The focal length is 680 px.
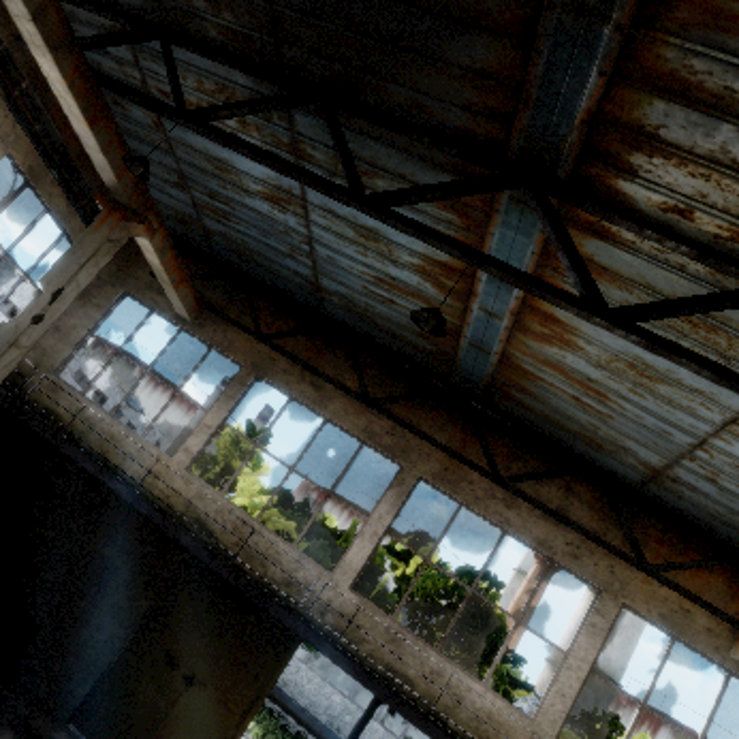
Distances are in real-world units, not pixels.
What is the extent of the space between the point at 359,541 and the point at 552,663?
43147 millimetres

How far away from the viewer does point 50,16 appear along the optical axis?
26.0 ft

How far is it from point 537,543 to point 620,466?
2.10m

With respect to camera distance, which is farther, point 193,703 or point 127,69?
point 193,703

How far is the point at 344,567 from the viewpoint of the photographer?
1344 cm

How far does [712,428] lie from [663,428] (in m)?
0.87

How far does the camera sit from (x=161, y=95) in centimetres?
1119

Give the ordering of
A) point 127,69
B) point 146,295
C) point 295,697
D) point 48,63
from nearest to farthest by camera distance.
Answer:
point 48,63 < point 127,69 < point 146,295 < point 295,697

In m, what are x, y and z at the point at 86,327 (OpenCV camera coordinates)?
(-6.81, -1.01, 15.43)

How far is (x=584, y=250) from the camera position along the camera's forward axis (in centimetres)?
912

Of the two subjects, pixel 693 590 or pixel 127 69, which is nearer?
pixel 127 69

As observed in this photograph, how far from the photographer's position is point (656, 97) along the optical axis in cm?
673

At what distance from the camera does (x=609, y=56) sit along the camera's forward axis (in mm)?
6613

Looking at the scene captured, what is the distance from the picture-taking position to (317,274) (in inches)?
551

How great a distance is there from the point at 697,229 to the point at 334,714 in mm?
31153

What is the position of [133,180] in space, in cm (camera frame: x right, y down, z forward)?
(-405, -323, 1098)

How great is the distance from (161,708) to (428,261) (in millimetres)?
9538

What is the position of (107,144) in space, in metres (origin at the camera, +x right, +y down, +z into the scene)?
(-4.11, -3.54, 10.00)

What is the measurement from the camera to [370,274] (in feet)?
41.9

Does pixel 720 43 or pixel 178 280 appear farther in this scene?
pixel 178 280

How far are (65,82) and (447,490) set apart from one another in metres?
10.00

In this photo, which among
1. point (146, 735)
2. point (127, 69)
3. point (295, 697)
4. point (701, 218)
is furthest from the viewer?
point (295, 697)

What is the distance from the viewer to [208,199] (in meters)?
13.7
